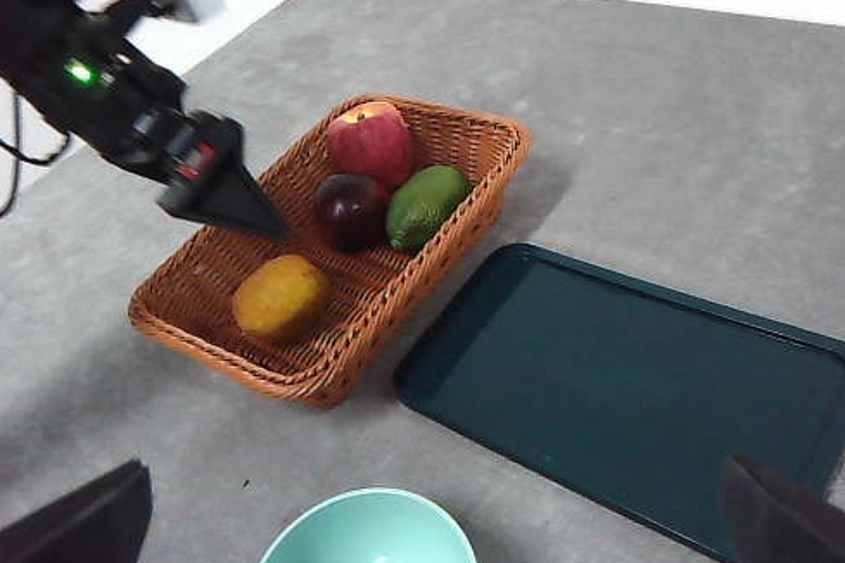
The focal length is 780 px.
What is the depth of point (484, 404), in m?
0.506
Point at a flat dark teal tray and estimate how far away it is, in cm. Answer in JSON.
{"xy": [635, 391], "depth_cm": 48.8}
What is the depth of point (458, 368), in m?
0.531
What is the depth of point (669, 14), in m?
0.787
